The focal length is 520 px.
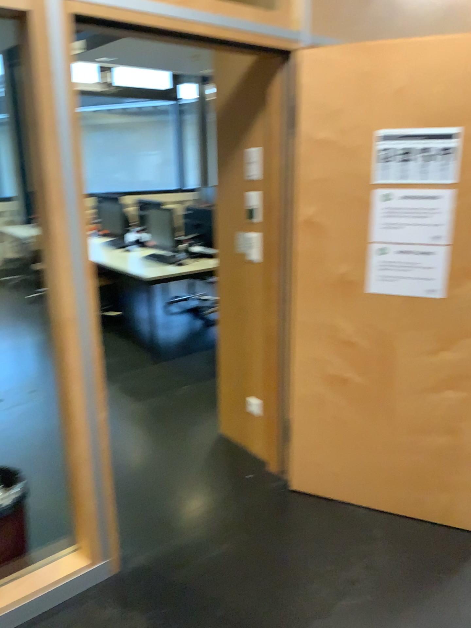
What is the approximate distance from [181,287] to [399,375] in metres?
2.67

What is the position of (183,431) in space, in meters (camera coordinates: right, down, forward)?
(-0.31, 0.76, 3.18)

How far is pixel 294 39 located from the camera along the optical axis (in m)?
2.11

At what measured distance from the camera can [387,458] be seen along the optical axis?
237 cm

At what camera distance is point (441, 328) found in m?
2.13

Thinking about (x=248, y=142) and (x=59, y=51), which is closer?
(x=59, y=51)

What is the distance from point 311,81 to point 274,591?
6.53 ft

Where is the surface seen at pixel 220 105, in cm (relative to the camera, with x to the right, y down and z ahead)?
(-7, -100, 258)

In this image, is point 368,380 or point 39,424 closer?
point 368,380

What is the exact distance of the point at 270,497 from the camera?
8.33 feet

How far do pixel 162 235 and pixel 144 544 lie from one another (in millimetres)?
2822

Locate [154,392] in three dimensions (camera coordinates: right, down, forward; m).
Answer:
(-0.57, 0.61, 3.72)

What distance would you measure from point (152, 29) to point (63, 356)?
1.18 m

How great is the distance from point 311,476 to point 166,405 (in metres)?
1.31

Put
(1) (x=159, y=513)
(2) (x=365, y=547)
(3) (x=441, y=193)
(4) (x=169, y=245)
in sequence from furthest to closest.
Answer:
(4) (x=169, y=245) > (1) (x=159, y=513) > (2) (x=365, y=547) > (3) (x=441, y=193)

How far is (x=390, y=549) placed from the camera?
86.6 inches

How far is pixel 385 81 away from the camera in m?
1.98

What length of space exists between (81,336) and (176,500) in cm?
112

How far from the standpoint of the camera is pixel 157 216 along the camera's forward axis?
4520 millimetres

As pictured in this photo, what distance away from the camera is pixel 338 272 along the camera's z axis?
2232 mm

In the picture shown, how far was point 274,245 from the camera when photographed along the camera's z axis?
238 cm

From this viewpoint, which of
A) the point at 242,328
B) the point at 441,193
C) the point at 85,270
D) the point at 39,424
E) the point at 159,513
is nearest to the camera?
the point at 85,270

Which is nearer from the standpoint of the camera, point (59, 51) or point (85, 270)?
point (59, 51)
